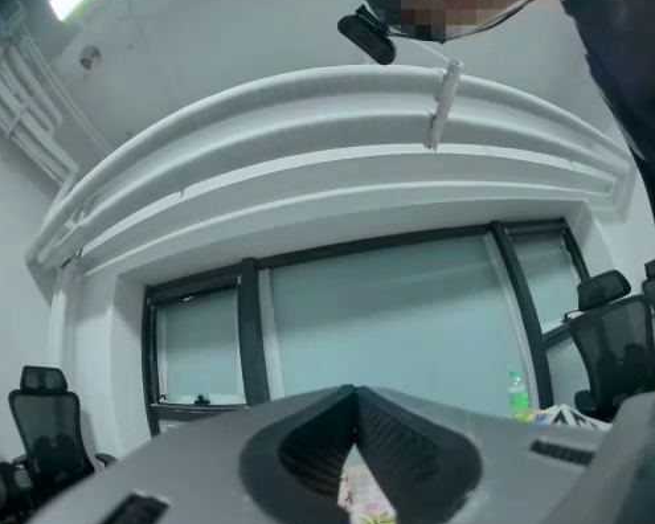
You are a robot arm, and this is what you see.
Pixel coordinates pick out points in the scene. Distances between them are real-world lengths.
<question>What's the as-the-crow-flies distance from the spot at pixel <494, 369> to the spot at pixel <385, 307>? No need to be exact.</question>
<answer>Around 77 centimeters.</answer>
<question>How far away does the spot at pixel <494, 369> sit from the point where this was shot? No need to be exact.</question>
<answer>Around 81 centimeters.</answer>
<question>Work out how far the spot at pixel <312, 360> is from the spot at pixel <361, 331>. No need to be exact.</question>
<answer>Around 32 centimeters.</answer>
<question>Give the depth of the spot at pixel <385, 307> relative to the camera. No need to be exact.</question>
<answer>Around 107 centimeters.</answer>
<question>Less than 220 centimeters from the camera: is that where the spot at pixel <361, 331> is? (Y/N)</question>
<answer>Y.</answer>
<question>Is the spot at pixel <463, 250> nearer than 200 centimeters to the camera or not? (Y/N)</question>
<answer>Y.</answer>
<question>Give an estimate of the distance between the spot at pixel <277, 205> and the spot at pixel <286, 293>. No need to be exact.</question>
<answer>Around 50 centimeters.</answer>
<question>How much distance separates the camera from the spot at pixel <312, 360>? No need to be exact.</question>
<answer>Around 101 centimeters.</answer>
